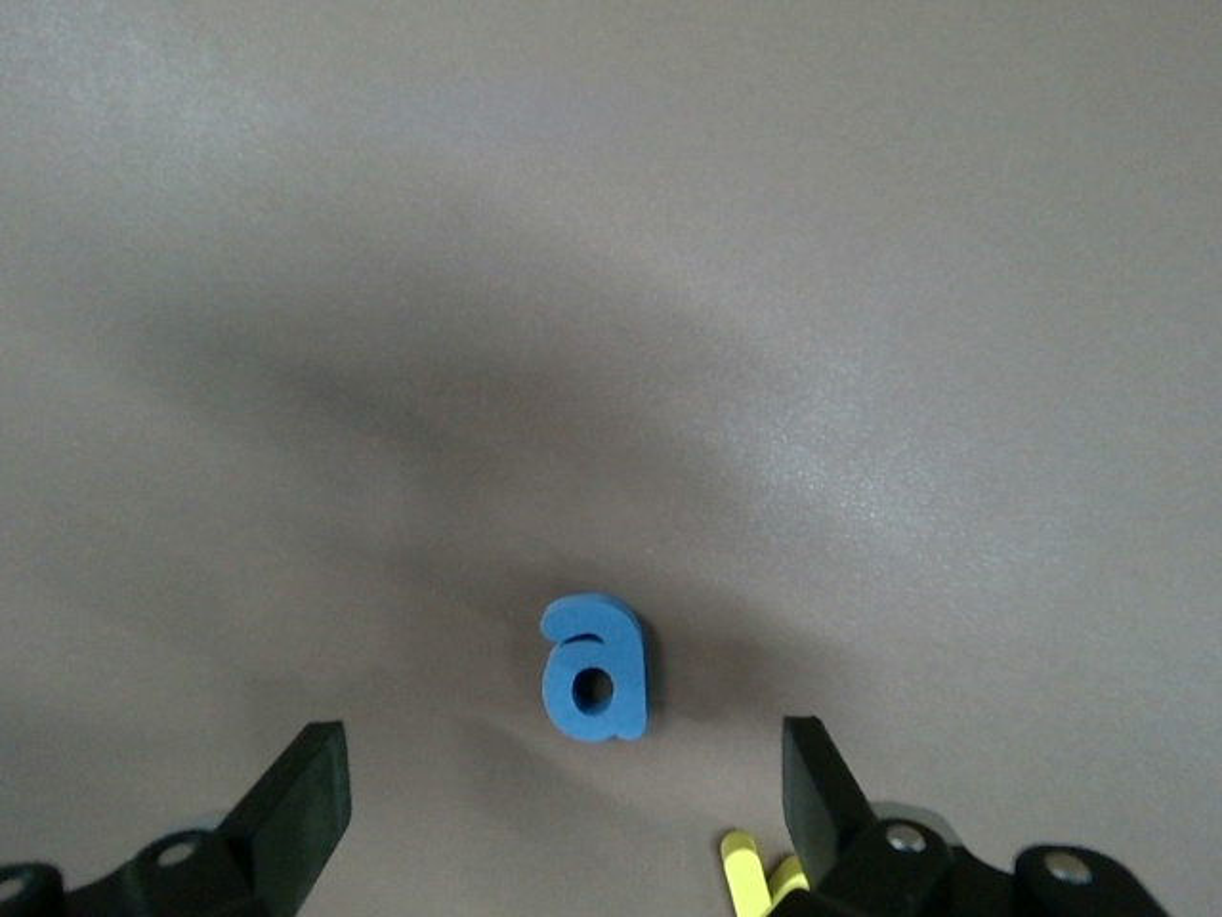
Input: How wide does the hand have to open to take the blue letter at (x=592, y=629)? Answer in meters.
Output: ~0.022 meters
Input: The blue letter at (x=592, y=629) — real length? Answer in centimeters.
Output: ~3.4 centimeters
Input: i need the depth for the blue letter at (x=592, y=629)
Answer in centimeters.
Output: ~16.6 centimeters
